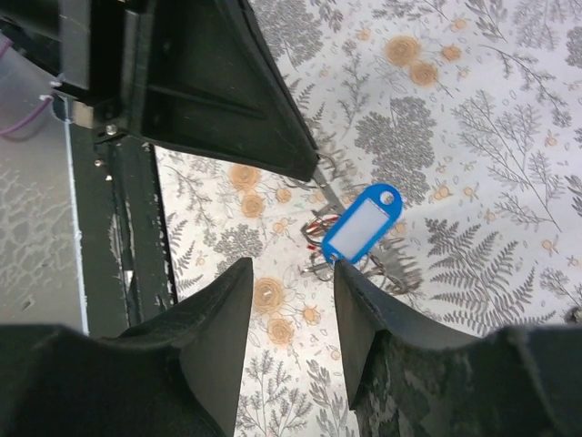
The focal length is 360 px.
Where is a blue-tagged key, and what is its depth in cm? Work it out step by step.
Location: (376, 208)
Edge pixels: (346, 211), (377, 240)
Size in pixels = sqrt((377 - 346)^2 + (240 - 211)^2) = 42 px
Actual size: about 2.1 cm
Distance = focal length * actual size / size in pixels = 360 * 2.1 / 42 = 18.0 cm
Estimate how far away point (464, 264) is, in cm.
35.9
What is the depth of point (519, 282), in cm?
34.4
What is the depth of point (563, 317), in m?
0.330
